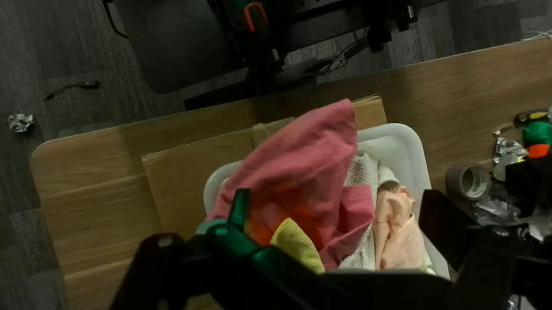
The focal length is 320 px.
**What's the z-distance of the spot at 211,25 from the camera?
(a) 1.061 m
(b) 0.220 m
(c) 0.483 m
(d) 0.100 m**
c

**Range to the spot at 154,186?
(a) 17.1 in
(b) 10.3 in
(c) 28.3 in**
a

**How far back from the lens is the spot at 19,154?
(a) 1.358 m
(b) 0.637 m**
a

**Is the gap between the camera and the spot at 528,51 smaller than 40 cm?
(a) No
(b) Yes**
a

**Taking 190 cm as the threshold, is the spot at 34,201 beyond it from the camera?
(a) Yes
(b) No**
b

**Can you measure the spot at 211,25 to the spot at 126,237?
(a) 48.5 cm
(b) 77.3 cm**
a

